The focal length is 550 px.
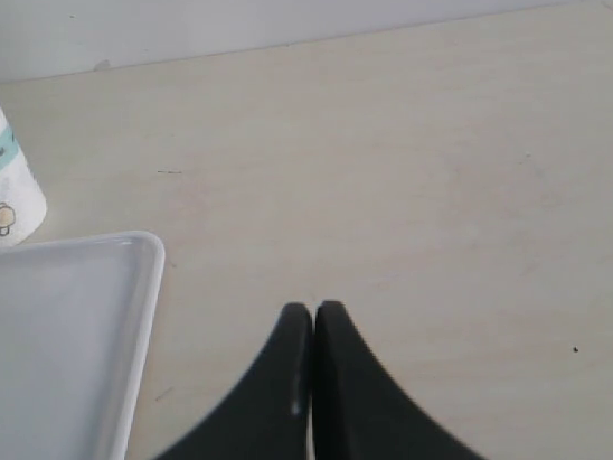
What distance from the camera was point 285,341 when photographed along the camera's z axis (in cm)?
9.9

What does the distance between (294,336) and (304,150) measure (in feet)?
1.24

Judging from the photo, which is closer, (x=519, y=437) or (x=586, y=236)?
(x=519, y=437)

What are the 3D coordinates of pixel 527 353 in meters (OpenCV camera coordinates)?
(0.117, 0.065, 0.296)

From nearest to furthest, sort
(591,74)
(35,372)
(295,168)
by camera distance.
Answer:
(35,372)
(295,168)
(591,74)

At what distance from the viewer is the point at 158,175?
47.0cm

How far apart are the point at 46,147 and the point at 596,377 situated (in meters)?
0.49

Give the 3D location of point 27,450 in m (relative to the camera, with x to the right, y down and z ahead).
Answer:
(-0.141, 0.111, 0.292)

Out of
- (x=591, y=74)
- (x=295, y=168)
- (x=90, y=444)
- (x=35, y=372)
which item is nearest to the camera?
(x=90, y=444)

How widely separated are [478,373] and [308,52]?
446 millimetres

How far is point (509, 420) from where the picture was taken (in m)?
0.27

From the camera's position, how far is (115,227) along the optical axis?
1.387 ft

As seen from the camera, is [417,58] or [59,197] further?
[417,58]

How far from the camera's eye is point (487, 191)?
1.306 feet

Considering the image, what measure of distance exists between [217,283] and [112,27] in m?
0.40

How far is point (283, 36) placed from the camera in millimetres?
639

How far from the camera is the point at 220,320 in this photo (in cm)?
33.9

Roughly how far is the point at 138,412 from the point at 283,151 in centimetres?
24.6

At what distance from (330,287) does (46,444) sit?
6.83 inches

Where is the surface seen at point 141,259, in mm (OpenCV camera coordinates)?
(-114, 20, 386)

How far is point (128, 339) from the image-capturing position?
0.34 m

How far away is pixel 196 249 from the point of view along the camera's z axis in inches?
15.44
